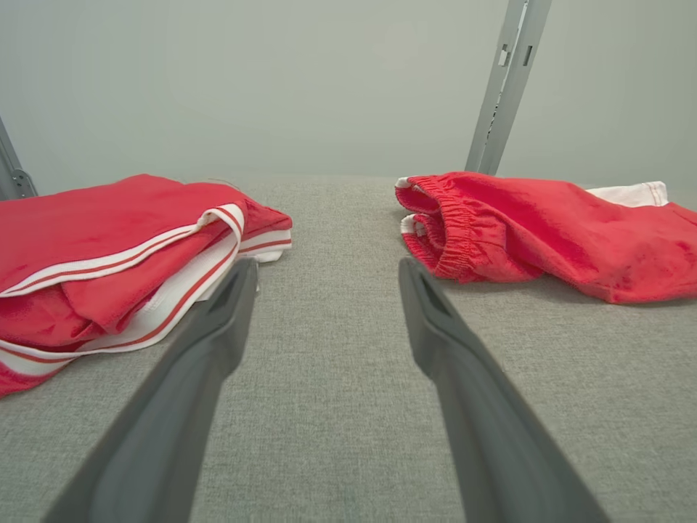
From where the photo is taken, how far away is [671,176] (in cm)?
86.4

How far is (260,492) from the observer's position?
162mm

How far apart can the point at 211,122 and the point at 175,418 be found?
729mm

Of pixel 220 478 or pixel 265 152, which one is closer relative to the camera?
pixel 220 478

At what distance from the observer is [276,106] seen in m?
0.678

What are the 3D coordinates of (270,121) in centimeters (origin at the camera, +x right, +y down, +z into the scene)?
(-15.6, -28.0, 69.3)

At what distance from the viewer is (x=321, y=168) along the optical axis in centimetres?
76.2

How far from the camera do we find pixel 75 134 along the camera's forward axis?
653 millimetres

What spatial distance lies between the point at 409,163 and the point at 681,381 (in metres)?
0.624

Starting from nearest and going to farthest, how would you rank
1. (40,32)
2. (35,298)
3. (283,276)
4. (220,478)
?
(220,478) → (35,298) → (283,276) → (40,32)

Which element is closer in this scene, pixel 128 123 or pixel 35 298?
pixel 35 298

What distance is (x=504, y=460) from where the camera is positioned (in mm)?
59

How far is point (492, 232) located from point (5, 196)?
95.3cm

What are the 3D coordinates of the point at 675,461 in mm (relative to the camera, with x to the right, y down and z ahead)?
(169, 104, 191)

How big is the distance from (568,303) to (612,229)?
83 millimetres

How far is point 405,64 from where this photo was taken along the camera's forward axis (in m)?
0.664

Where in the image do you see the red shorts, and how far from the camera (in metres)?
[563, 232], 0.272 metres

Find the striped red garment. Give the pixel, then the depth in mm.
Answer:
[70,247], 213 mm

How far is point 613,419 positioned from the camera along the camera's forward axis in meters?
0.205
